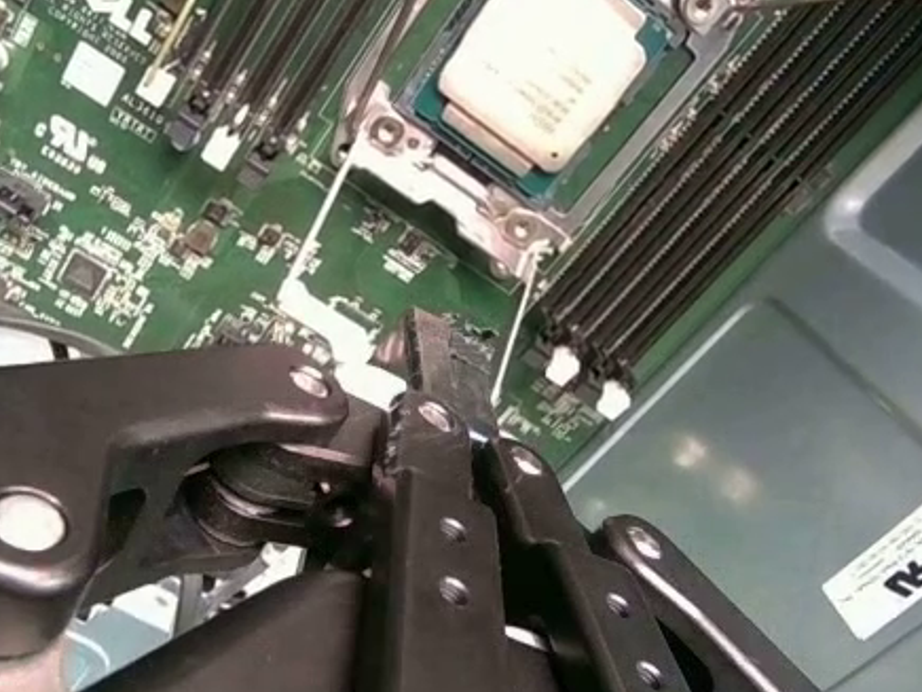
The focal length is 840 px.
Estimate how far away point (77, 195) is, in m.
0.236
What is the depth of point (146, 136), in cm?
22.8
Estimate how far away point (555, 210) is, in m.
0.238
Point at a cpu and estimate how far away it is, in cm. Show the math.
Pixel: (552, 56)
Edge pixels: (482, 7), (613, 108)
Span in the image = sqrt((613 - 482)^2 + (108 - 7)^2) = 165 px
Actual span: about 4.3 cm
Distance = focal length * actual span / span in the image = 840 * 4.3 / 165 = 21.9 cm
